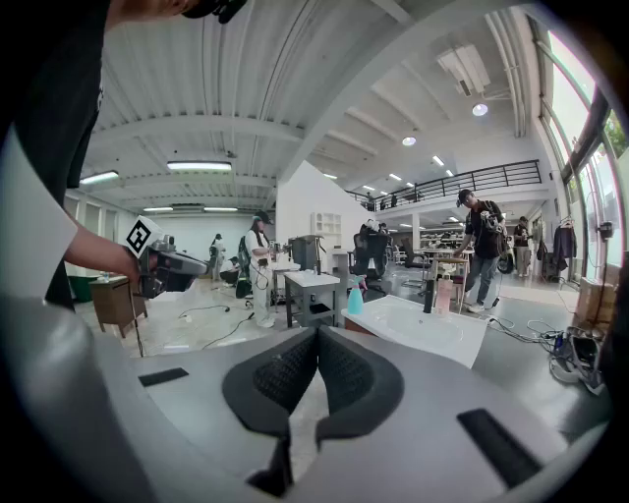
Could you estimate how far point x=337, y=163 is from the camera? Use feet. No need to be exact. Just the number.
25
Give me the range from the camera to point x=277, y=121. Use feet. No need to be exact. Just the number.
6
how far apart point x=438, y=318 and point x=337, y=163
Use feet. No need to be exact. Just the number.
29
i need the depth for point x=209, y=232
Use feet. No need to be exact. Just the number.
16
